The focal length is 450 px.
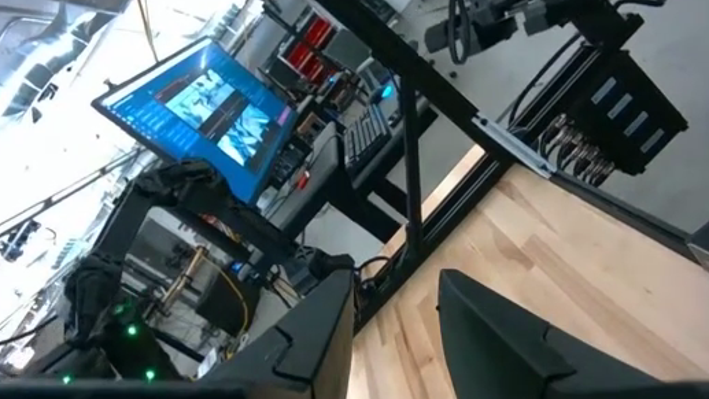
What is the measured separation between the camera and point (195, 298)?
514.4cm

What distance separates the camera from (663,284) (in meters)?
0.389

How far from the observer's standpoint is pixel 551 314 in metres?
0.471

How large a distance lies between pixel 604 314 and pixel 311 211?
2.958ft

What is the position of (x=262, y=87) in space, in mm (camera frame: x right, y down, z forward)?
(-335, -410, 1629)

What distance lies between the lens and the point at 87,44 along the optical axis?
13.209 feet

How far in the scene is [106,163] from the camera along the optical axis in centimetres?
500.3

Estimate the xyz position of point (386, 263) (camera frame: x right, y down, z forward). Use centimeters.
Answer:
(6.0, 12.3, 84.4)

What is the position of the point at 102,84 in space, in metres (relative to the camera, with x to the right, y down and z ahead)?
(-2.492, -1.137, 4.387)

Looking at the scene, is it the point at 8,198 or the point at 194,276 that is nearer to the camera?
the point at 8,198

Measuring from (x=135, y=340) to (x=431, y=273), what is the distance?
0.444 m

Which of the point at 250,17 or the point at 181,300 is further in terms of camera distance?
the point at 181,300

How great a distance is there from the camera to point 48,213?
4397 mm

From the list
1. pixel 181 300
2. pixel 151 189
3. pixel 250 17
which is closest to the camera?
pixel 151 189

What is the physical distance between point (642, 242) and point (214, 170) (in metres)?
0.598

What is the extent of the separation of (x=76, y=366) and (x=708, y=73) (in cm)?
204.8

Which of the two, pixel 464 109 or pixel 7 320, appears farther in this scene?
pixel 7 320

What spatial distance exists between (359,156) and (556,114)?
1.997 feet

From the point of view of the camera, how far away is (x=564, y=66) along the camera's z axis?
75.7cm

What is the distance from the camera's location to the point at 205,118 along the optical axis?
1226 millimetres

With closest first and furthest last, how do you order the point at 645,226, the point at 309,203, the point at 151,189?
the point at 645,226, the point at 151,189, the point at 309,203

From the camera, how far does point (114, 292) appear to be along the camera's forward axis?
0.528m

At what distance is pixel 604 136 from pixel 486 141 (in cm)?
19.0
